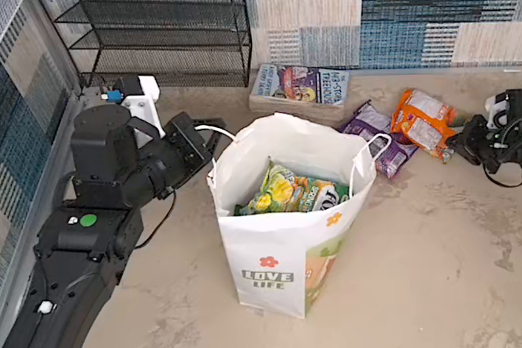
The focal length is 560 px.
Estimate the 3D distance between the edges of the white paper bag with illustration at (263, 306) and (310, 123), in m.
0.290
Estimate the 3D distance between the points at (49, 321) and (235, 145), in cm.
36.3
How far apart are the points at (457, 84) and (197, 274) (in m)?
0.674
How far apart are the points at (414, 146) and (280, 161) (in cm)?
30.6
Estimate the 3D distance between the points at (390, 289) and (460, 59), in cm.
58.3
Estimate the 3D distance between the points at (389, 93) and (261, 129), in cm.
47.8
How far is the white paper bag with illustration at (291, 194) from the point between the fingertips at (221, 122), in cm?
16.6
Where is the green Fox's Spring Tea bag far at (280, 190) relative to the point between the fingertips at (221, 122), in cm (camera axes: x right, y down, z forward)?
7.4, 10.2, 8.3
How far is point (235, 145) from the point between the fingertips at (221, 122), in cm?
4.4
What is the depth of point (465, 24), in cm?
120.9
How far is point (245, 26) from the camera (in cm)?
113.6
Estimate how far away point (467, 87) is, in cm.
122.2
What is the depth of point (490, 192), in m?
1.042
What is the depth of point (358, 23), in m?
1.196
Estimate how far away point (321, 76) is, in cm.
120.4
